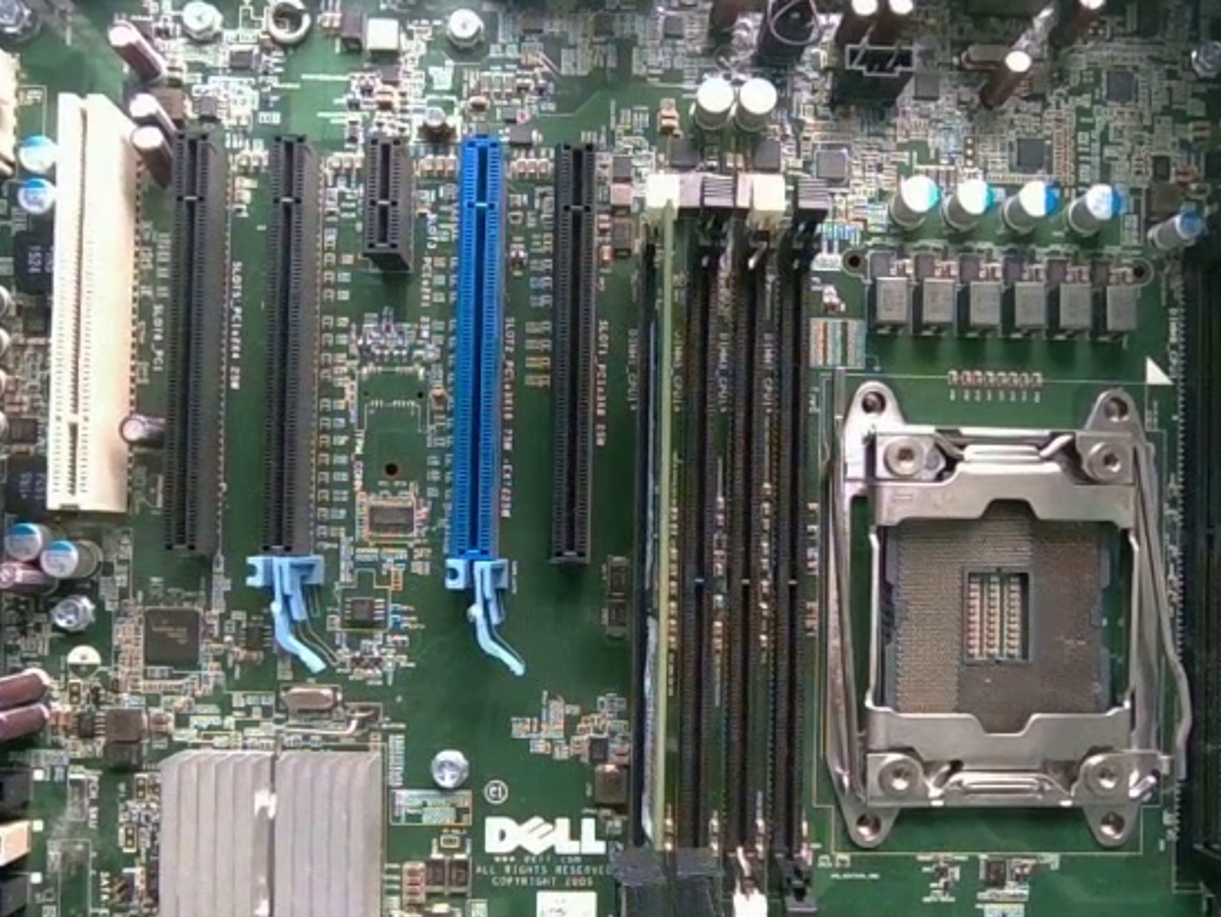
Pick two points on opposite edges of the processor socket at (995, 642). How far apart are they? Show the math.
True size ≈ 8.4 cm
Opposite edges: (993, 429), (997, 805)
Size in pixels = √((997 − 993)² + (805 − 429)²) = 376 px
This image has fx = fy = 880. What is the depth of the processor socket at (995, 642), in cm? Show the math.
Distance from the camera = focal length × true size ÷ size in pixels = 880 × 8.4 ÷ 376 = 19.7 cm
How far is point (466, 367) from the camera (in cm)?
19.0
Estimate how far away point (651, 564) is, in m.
0.20
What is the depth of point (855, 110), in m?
0.20
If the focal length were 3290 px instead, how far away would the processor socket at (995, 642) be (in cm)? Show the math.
Distance from the camera = focal length × true size ÷ size in pixels = 3290 × 8.4 ÷ 376 = 73.5 cm
